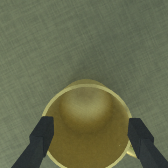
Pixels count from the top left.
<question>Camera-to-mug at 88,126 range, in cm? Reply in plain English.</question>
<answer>The depth is 23.4 centimetres.</answer>
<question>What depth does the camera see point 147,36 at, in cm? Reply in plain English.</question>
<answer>Approximately 22.6 centimetres.</answer>
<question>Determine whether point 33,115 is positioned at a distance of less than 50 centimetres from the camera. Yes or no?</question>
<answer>yes</answer>
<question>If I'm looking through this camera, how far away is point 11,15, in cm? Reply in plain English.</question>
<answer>Approximately 22.5 centimetres.</answer>
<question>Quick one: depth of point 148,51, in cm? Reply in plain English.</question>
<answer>Depth: 22.8 centimetres.</answer>
